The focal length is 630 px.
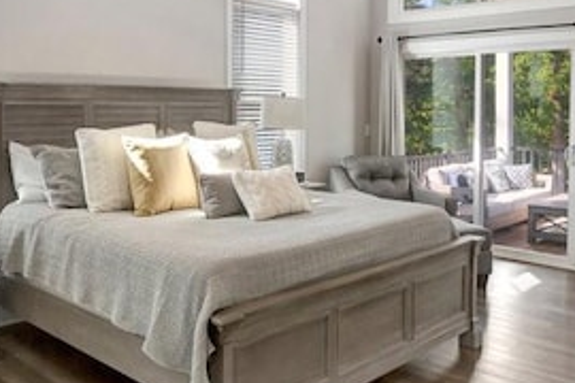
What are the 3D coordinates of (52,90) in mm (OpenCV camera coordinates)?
(-1552, -667, 3932)

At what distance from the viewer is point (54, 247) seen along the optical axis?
10.5ft

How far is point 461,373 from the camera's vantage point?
360 centimetres

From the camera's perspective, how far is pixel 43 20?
3.96 metres

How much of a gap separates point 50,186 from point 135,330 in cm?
127

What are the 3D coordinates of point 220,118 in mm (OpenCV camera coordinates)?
(-561, -614, 5065)

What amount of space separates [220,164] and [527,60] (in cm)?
352

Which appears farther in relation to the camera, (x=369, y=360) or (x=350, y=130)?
(x=350, y=130)

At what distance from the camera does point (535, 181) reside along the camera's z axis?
6.07 m

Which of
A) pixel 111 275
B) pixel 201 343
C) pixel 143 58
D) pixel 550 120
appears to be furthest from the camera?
pixel 550 120

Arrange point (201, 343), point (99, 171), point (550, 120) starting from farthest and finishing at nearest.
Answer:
point (550, 120)
point (99, 171)
point (201, 343)

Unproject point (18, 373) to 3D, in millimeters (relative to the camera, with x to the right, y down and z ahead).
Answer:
(-1425, 946, 3302)

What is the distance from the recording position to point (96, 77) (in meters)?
4.33

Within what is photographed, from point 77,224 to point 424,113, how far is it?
14.3 ft

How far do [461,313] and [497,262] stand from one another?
2.51 metres

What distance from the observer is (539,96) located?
19.4ft

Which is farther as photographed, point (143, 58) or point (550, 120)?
point (550, 120)

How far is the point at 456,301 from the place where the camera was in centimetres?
378

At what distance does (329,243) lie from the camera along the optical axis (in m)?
2.94

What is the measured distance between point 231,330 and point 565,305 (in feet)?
10.8

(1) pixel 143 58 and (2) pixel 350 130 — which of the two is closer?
(1) pixel 143 58

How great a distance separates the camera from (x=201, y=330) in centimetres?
238

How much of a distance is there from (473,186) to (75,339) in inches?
172
